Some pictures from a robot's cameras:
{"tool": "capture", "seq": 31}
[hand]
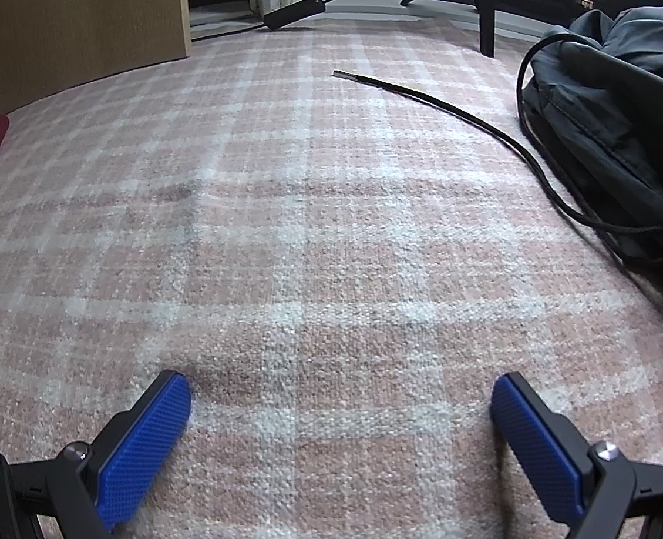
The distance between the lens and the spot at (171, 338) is 0.129 m.
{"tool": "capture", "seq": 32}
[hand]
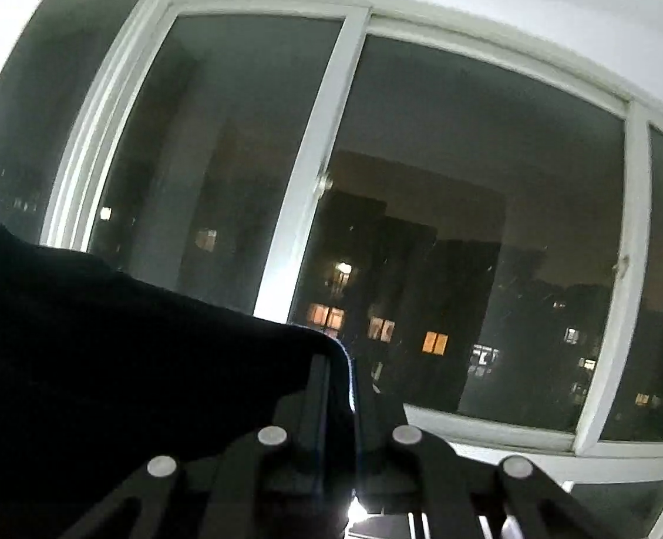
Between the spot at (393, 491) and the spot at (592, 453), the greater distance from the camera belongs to the spot at (592, 453).
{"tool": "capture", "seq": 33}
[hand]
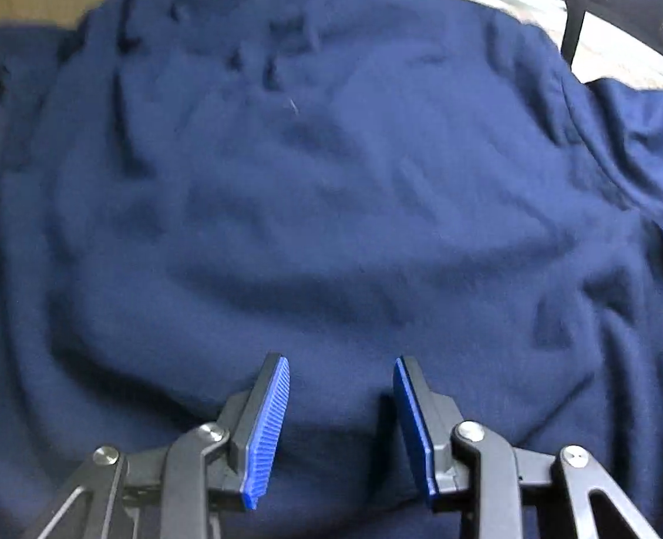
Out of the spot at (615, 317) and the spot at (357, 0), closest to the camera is the spot at (615, 317).
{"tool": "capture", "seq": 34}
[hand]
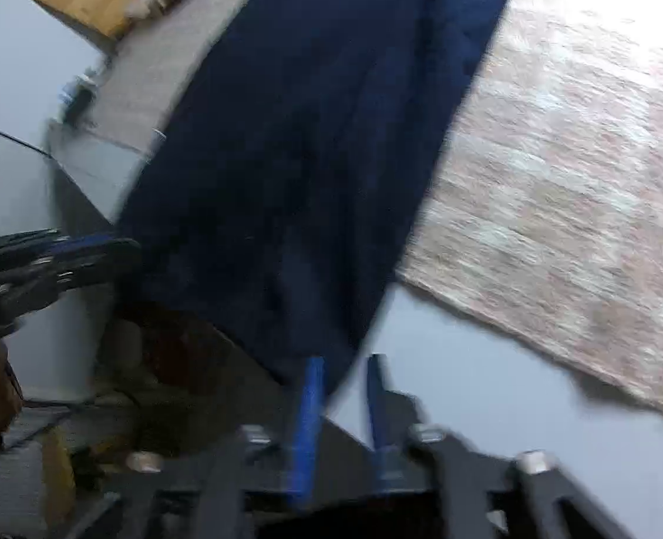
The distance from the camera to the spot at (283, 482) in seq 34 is 0.064 m.
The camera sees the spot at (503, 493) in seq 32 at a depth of 0.059 m.
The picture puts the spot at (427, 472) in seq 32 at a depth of 0.065 m.
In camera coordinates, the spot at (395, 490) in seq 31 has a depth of 0.096 m.
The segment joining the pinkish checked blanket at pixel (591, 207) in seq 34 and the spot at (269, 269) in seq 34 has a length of 0.156 m.
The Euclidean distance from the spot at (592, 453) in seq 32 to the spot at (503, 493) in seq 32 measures 1.050 m.
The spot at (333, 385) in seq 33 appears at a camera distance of 0.126 m.
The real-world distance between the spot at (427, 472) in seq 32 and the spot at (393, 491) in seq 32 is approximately 0.009 m.
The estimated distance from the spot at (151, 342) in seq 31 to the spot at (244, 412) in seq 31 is 0.048 m.
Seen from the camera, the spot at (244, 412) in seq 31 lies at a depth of 0.112 m.
